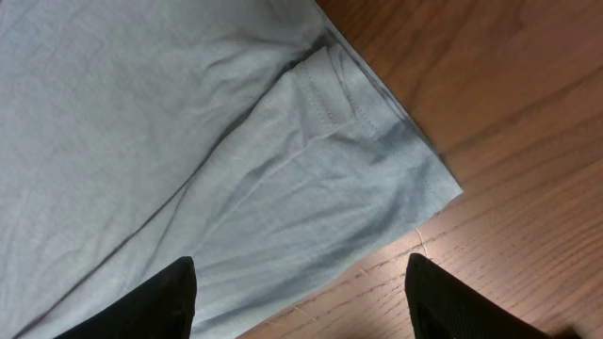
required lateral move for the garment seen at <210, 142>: Left
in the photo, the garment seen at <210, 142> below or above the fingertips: Above
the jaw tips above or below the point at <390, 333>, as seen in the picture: Above
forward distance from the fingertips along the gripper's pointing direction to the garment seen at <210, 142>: 133 mm
